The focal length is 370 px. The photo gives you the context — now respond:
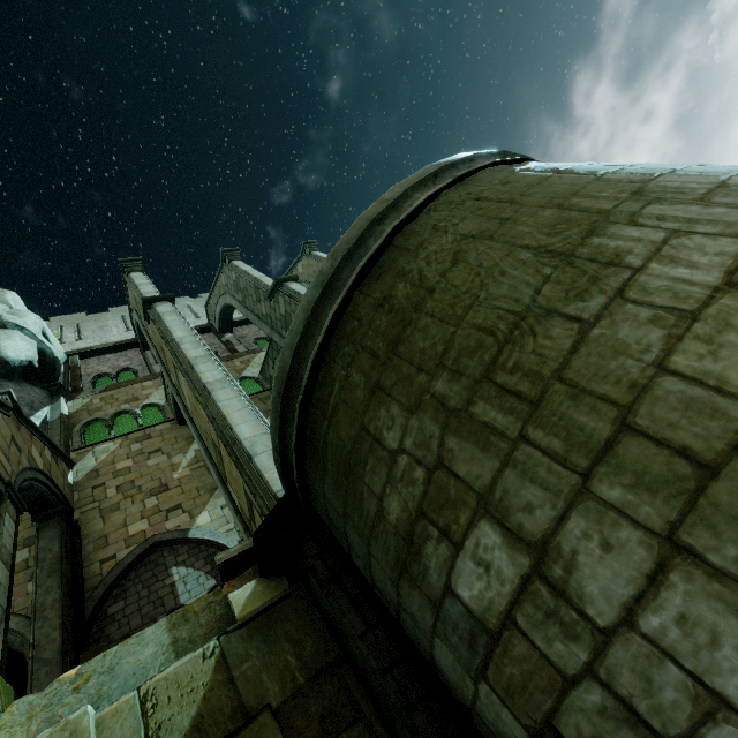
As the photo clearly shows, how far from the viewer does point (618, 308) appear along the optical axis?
2.01 meters

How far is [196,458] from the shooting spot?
13281 millimetres

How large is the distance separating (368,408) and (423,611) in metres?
1.51

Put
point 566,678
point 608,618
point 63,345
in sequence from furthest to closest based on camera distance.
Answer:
point 63,345, point 566,678, point 608,618

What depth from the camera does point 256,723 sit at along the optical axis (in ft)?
10.1

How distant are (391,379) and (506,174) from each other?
228 centimetres

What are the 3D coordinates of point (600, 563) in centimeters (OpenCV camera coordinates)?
(107, 90, 171)

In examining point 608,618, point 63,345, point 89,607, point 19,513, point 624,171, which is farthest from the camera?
point 63,345

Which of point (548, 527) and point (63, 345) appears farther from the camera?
point (63, 345)

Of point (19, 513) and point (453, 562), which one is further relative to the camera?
point (19, 513)

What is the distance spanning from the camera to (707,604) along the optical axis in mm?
1448

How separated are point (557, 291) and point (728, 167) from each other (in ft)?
5.99

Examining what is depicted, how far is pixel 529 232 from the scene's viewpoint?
2.65m

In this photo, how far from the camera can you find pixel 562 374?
203cm

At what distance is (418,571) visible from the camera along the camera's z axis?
2621 mm

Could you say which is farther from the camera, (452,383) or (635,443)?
(452,383)

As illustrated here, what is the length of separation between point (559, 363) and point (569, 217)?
120cm

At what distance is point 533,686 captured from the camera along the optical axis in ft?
6.47

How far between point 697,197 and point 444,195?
6.13ft

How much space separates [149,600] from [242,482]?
5.88 metres

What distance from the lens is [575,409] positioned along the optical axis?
1925 mm

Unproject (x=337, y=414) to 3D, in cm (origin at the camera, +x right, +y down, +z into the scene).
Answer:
(-28, 40, 327)

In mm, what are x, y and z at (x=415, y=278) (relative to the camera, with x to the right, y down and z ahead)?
(380, -736, 3000)
